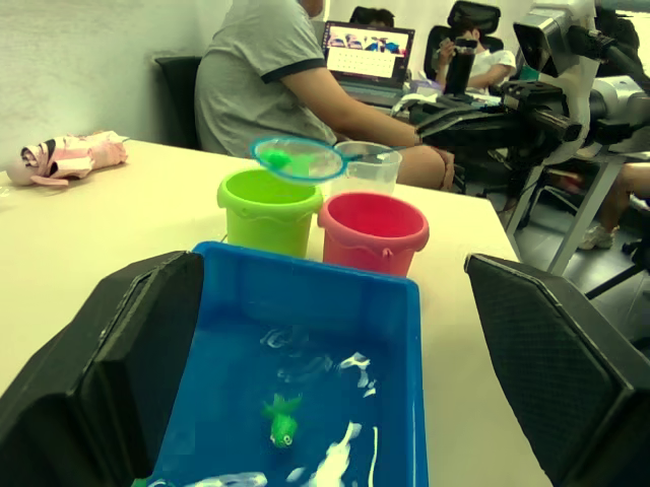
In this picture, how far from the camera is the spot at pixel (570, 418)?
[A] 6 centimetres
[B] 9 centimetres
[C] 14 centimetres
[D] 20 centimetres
A
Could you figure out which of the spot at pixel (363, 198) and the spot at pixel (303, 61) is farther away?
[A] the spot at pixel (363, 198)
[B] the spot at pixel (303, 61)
B
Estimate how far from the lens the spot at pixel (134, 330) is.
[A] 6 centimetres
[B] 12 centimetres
A
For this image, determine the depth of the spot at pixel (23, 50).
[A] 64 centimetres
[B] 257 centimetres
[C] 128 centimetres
A
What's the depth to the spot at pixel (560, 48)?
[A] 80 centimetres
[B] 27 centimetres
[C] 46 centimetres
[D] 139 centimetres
B
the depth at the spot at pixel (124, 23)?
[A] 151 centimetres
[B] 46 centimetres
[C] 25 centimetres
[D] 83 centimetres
D
